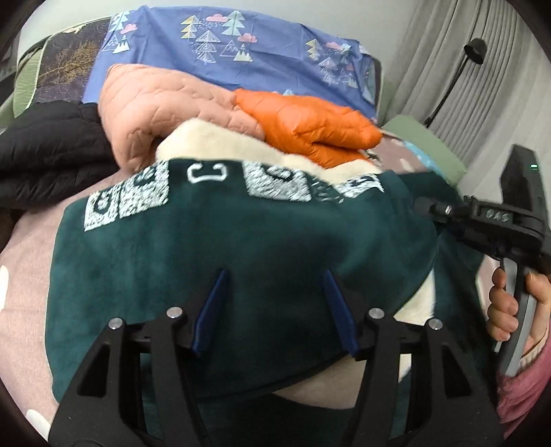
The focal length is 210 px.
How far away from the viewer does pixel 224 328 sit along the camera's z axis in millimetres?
92

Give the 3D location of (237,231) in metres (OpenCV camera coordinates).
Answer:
(-0.022, 0.007, 0.118)

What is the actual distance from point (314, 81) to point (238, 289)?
1046mm

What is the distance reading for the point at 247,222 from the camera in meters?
0.12

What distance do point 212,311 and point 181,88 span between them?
24.8 centimetres

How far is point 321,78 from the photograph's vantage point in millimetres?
854

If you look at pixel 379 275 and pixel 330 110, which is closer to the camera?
pixel 379 275

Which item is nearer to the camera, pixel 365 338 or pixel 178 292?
pixel 365 338

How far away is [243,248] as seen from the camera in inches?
4.51

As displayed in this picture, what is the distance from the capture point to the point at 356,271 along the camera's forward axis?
0.12 metres

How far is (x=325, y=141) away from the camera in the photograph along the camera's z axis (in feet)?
0.89

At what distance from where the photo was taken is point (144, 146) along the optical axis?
0.18 meters

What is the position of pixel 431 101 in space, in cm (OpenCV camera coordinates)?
(97.9, -74.4, 91.3)

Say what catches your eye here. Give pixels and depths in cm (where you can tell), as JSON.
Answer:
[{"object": "blue tree-print pillow", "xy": [223, 48], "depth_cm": 66.5}, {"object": "folded orange puffer jacket", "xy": [309, 123], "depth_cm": 24.3}, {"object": "black jacket", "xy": [45, 147]}, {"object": "dark green fleece garment", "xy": [213, 240], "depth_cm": 11.3}, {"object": "pink quilted jacket", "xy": [165, 103], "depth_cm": 17.1}]

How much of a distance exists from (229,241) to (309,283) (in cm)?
5.1

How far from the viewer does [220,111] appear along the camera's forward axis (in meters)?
0.23

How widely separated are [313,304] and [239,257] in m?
0.05

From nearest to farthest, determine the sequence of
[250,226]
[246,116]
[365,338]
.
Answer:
[365,338]
[250,226]
[246,116]
